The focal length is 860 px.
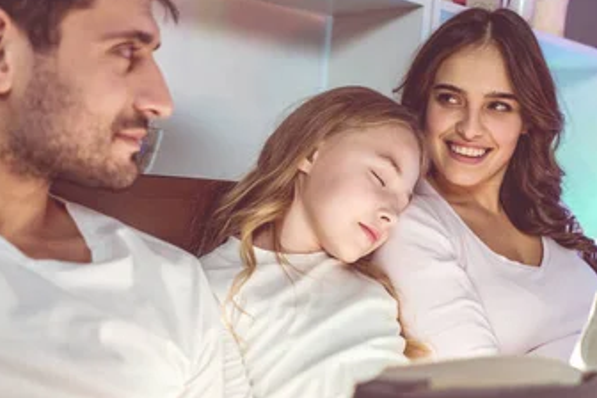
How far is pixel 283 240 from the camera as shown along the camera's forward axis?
4.02 feet

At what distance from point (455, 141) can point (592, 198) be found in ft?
2.97

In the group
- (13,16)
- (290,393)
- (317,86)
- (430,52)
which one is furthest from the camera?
(317,86)

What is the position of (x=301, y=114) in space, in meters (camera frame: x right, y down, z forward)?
(0.00, -0.13, 1.30)

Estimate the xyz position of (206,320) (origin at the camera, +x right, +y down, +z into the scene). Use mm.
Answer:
(-102, 136, 969)

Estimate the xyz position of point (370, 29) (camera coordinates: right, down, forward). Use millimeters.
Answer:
(149, -349, 1787)

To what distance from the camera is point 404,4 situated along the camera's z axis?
1.69 m

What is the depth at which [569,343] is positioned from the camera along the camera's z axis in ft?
4.57

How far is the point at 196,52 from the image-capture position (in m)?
1.67

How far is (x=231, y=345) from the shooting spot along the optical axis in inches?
41.9

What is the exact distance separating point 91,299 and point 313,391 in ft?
1.15

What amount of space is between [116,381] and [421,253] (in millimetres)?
608

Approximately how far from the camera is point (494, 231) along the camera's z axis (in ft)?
5.05

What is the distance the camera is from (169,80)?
1.64 m

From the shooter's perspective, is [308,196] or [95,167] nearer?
[95,167]

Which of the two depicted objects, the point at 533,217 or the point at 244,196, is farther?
the point at 533,217

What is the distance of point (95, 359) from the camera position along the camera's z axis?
0.80 meters

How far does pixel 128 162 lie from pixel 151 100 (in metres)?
0.07

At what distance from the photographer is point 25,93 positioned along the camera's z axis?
81cm

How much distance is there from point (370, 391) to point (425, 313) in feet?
2.41

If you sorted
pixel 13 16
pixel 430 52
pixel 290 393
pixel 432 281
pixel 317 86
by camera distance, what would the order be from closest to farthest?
pixel 13 16
pixel 290 393
pixel 432 281
pixel 430 52
pixel 317 86

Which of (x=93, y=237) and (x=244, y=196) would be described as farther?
(x=244, y=196)

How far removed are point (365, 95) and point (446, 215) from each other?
256 millimetres
